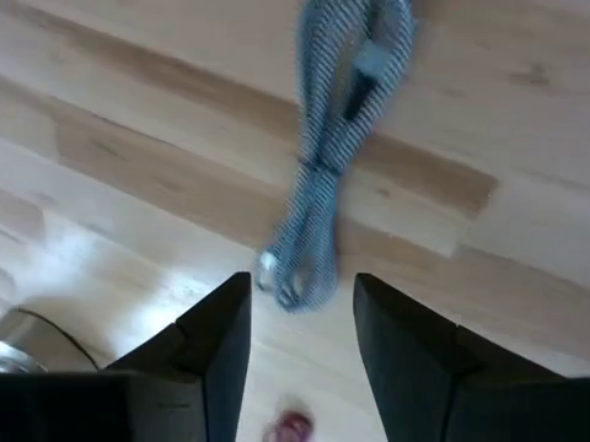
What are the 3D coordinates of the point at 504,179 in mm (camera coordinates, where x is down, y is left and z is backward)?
(-17, -85, -164)

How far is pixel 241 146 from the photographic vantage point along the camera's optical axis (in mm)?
196

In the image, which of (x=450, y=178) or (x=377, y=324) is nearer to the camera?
(x=377, y=324)

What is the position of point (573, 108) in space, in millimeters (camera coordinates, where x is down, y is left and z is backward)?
(-40, -99, -145)

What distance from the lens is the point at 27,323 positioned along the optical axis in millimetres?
340

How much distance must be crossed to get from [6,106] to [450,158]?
10.06 inches

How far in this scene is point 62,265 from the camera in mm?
296

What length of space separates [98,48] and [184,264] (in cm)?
13.0

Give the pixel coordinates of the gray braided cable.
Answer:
[338, 146]

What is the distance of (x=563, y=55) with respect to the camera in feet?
0.46

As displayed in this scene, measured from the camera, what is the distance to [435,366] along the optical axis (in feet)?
0.22

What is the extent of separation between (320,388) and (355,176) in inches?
6.11

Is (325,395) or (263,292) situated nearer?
(263,292)

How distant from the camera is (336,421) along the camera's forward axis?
276 mm

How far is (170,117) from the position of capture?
201 mm

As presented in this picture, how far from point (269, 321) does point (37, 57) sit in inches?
7.92

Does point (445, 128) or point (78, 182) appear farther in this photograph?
point (78, 182)

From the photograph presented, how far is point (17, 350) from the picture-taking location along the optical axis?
1.057 feet
